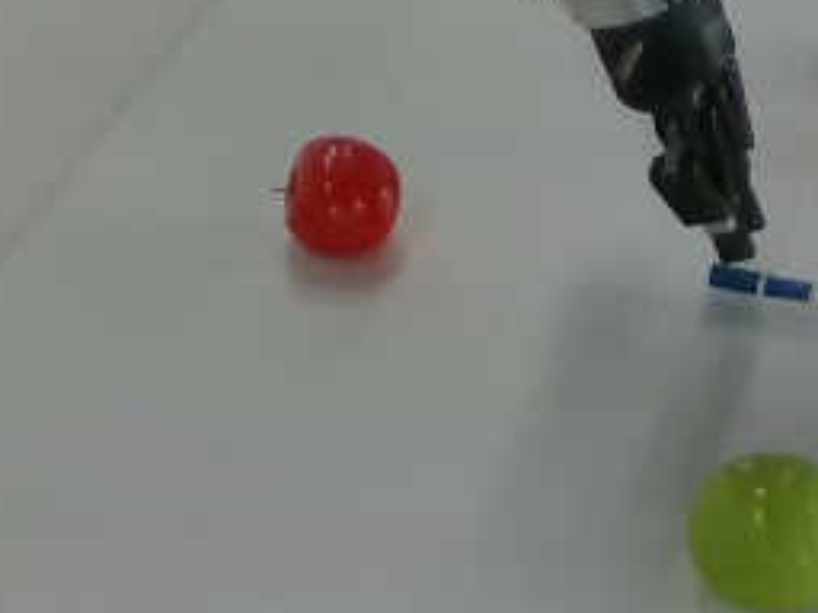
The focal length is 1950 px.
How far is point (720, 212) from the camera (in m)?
1.133
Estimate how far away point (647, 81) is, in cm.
111.1
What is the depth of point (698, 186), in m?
1.113
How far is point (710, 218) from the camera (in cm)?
114.2
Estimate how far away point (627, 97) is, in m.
1.129
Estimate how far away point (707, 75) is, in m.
1.106
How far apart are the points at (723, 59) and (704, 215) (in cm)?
9.3
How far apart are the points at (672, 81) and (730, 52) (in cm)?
4.0
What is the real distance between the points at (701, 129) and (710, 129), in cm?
0.8
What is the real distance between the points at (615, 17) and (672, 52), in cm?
4.0
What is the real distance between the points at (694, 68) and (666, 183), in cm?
6.7
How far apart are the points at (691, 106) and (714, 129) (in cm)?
2.2
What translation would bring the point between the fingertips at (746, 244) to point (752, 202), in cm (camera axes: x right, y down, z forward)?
0.3, -2.5, -0.3
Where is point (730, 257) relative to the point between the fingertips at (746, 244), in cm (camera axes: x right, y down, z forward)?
-1.6, 0.9, -2.4
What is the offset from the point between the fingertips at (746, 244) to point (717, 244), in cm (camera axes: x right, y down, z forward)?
-2.4, 0.1, -2.6
